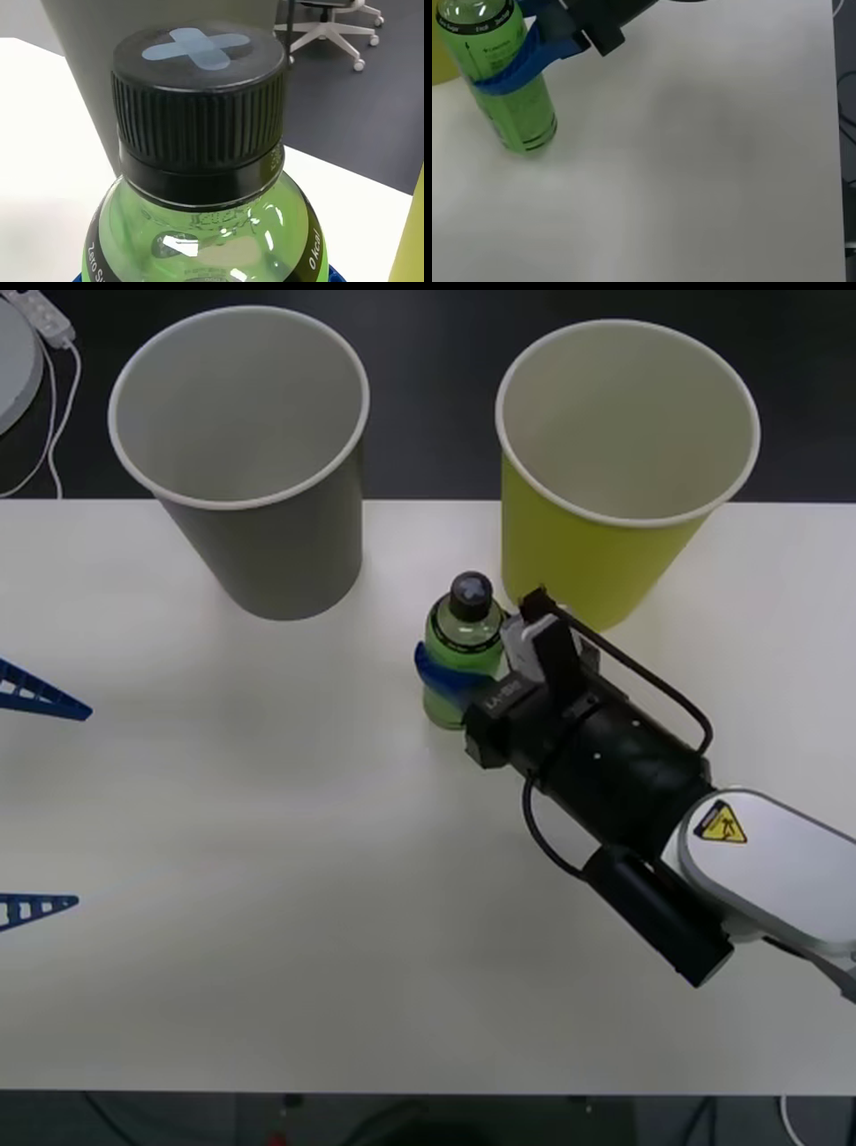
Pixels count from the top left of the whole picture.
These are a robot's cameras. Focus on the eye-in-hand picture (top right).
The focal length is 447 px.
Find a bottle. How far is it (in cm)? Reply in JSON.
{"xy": [499, 66], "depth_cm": 33.3}
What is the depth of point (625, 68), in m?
0.509
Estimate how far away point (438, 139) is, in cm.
46.7
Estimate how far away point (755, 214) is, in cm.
43.4
